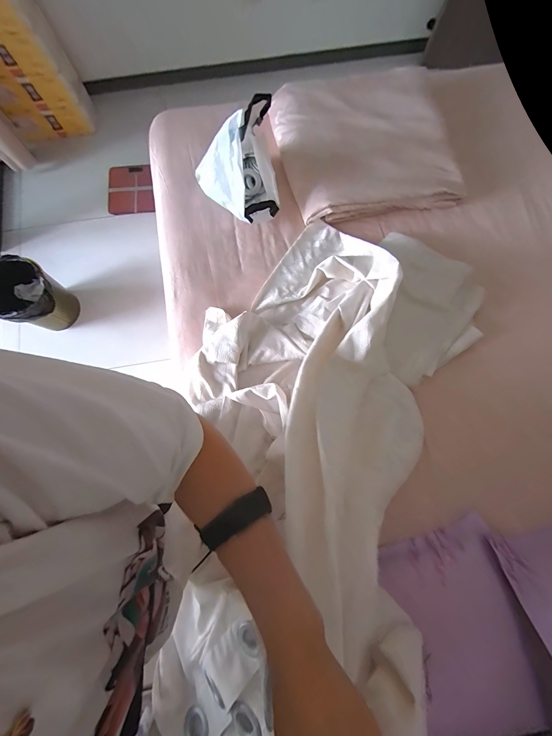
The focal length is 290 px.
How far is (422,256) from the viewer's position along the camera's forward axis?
858 millimetres

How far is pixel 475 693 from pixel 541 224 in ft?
4.444

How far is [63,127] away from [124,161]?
31.4 cm

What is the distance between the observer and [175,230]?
3.060ft

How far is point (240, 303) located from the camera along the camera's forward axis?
919 mm

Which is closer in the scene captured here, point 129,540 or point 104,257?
point 129,540

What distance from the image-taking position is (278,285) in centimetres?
91.6

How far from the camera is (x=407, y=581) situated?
2.366 ft

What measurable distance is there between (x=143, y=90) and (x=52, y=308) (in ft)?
3.964

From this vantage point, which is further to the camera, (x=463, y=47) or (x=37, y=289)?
(x=463, y=47)

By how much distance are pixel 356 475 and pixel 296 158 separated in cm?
95.6

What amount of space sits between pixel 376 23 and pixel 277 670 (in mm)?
2235

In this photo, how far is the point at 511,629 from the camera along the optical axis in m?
0.698

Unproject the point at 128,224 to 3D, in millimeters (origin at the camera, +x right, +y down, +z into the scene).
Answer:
(-714, -697, 1418)

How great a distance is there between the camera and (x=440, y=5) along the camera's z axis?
4.497 ft

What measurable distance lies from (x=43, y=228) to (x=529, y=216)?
199.7 centimetres

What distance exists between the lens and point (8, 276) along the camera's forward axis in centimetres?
112.8

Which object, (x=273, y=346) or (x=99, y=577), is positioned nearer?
(x=99, y=577)

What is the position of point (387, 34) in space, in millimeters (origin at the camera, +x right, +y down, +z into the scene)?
(549, -1638, 1437)

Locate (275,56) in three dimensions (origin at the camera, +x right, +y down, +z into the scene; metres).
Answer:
(-0.003, -1.526, 1.435)

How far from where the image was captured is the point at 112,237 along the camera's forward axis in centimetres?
141.2

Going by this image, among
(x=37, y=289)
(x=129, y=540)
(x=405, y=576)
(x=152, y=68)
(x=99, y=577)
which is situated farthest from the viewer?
(x=152, y=68)

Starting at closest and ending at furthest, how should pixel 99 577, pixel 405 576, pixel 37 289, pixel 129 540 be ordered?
pixel 99 577, pixel 129 540, pixel 405 576, pixel 37 289
